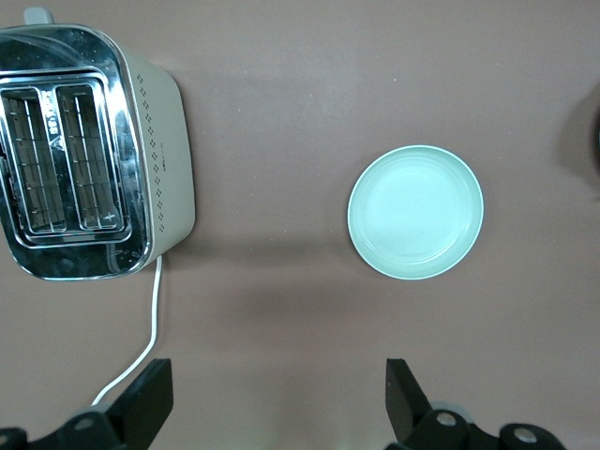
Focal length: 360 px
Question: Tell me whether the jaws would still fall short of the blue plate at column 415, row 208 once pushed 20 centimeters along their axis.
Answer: yep

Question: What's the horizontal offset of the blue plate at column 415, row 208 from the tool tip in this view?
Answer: 179 millimeters right

